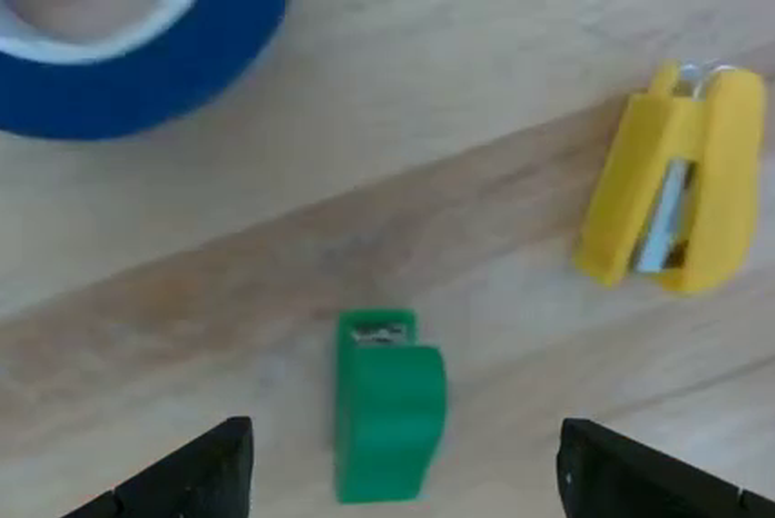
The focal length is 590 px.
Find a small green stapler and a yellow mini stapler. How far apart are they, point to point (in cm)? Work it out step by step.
Small green stapler: at (387, 404), depth ≈ 10.6 cm
Yellow mini stapler: at (670, 177), depth ≈ 10.9 cm
Difference across the image ≈ 6.8 cm
Depth difference = 10.9 − 10.6 = 0.3 cm
Total distance = √(difference across the image² + depth difference²) = √(6.8² + 0.3²) = 6.8 cm
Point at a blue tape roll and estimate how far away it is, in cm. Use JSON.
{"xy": [48, 62], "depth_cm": 7.3}
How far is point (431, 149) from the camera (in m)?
0.10
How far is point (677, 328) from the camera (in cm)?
12.8
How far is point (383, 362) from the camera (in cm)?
10.8
